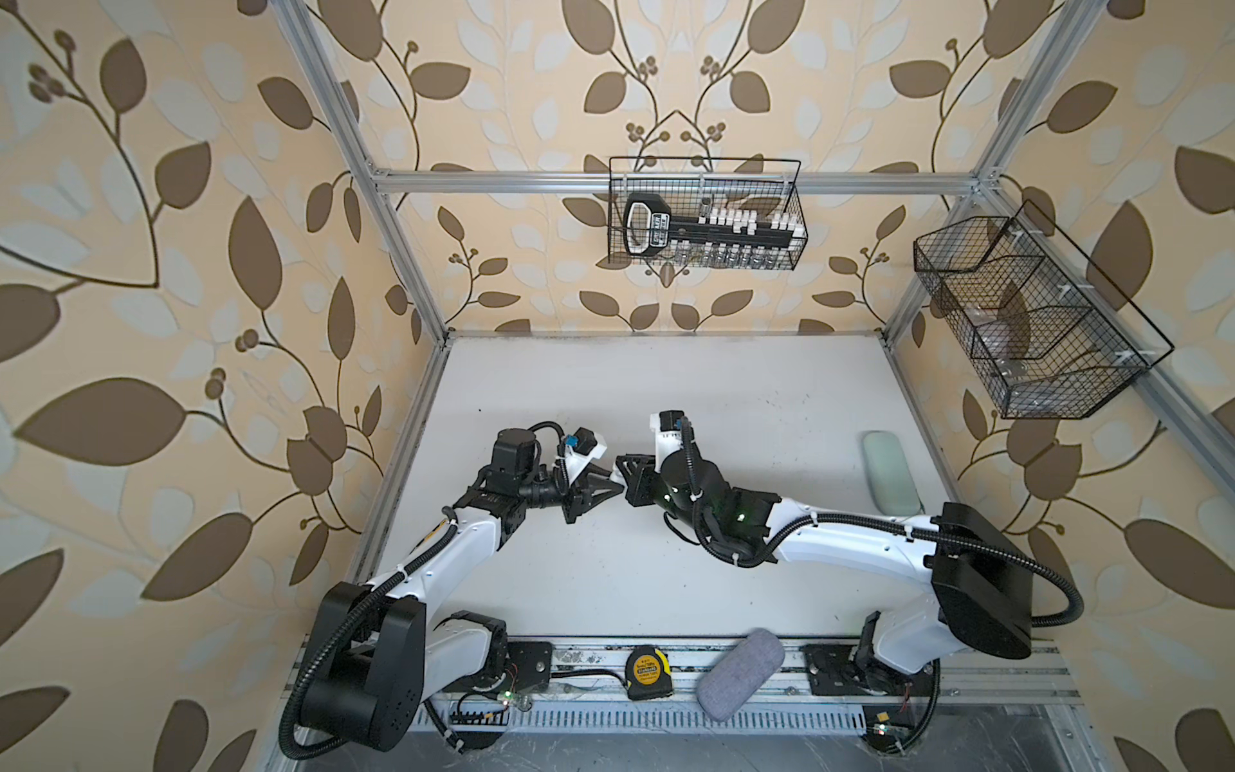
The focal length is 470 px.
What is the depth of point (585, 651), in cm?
77.9
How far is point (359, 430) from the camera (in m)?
0.937
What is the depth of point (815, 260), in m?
1.084
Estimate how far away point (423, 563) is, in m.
0.491
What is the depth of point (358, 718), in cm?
40.5
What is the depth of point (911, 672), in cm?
61.1
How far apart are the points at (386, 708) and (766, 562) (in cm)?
41.2
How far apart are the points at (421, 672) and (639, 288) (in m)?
0.889
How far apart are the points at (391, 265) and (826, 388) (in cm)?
103.8
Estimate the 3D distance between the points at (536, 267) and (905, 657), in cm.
98.1
